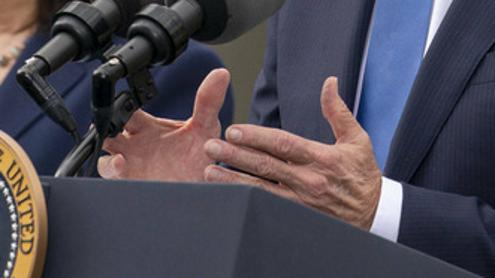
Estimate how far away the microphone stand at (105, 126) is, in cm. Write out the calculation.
Opposite edges: (108, 60), (62, 177)
True span ≈ 10.3 cm
Span in pixels = √((108 - 62)² + (177 - 60)²) = 126 px
Focal length ≈ 9670 px
Distance = focal length · true span / span in pixels = 9670 · 10.3 / 126 = 790.5 cm
